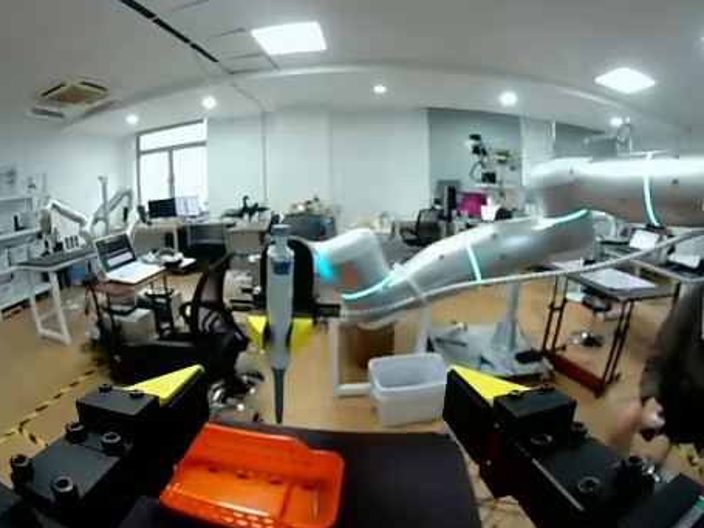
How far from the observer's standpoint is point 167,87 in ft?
10.271

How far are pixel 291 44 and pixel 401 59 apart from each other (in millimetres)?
1264

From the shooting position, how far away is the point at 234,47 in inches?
97.97

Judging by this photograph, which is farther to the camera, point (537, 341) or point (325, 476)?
point (537, 341)

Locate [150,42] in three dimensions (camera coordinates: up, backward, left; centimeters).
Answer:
(191.2, -195.1, 169.5)

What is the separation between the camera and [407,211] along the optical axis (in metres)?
5.088

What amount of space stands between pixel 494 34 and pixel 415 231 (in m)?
2.854

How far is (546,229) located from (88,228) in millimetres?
2805

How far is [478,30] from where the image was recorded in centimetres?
220.3

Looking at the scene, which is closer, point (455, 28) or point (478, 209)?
point (455, 28)

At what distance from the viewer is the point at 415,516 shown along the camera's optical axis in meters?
0.385

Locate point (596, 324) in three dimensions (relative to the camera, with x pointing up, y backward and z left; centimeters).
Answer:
(-64.4, -267.7, -254.7)

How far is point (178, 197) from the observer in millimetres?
5037

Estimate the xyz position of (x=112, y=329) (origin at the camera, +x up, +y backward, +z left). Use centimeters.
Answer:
(-42.9, -163.1, 148.7)

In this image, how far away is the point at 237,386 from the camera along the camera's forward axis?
1834 millimetres

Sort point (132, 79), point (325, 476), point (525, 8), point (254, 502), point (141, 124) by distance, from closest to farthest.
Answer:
point (254, 502)
point (325, 476)
point (525, 8)
point (132, 79)
point (141, 124)

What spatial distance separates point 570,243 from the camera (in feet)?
1.512

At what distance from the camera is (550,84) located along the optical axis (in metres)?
3.111

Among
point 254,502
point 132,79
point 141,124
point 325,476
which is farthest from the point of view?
point 141,124

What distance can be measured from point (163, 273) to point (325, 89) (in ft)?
10.630

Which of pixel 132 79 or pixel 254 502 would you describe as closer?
pixel 254 502

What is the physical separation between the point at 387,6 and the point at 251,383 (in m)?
2.928

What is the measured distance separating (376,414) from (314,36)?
2970mm
